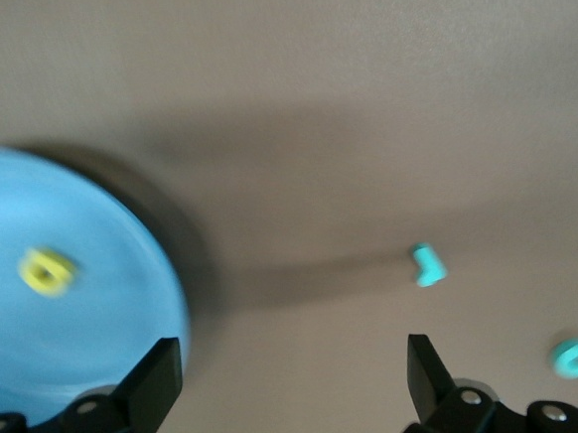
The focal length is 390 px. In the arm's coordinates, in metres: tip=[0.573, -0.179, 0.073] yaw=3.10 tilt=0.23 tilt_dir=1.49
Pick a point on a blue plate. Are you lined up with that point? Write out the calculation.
Blue plate: at (70, 344)
Spot straight below the gripper: (305, 256)
Error right in the image ≈ -0.160 m
Error up in the image ≈ -0.059 m
Image right, in the arm's axes = (cos(yaw), sin(yaw)) = (cos(3.10), sin(3.10)) = (-0.999, 0.042)
Image up, in the arm's axes = (-sin(yaw), cos(yaw)) = (-0.042, -0.999)
Move = error right × image right + error up × image up = -0.160 × (-0.999, 0.042) + (-0.059) × (-0.042, -0.999) = (0.162, 0.052) m
Goal = tip + move = (0.573, -0.179) + (0.162, 0.052) = (0.735, -0.127) m
Length of the move = √(0.162² + 0.052²) = 0.170 m
Lined up (within 0.02 m)? 0.170 ≥ 0.02, so no
